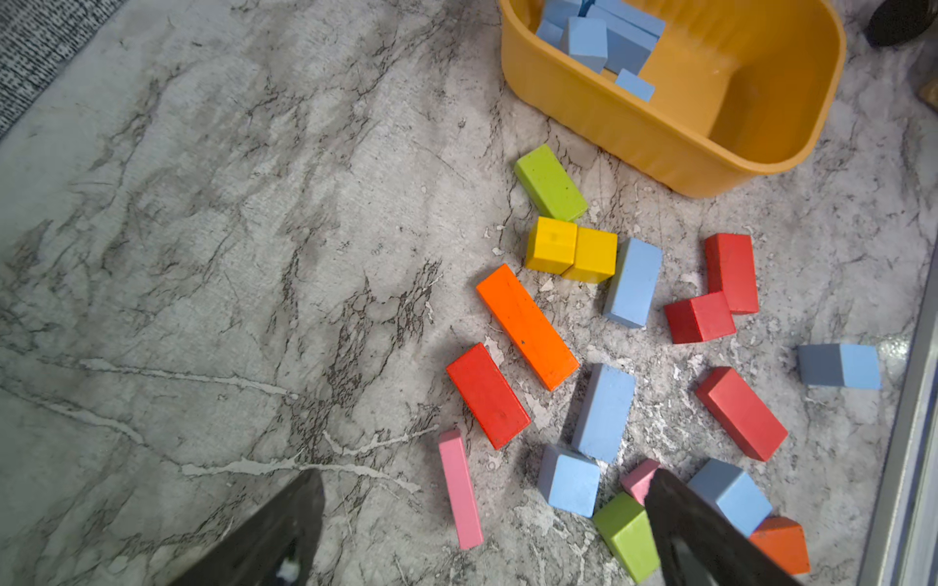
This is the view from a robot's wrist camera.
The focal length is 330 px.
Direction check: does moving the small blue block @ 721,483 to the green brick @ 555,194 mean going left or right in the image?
left
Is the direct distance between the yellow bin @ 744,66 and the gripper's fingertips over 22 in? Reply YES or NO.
NO
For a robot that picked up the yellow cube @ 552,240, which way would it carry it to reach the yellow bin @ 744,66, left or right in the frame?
right
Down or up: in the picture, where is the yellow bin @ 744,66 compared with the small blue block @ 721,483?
up
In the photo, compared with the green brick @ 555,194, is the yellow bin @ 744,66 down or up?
up
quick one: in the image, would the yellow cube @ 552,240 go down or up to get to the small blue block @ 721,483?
down
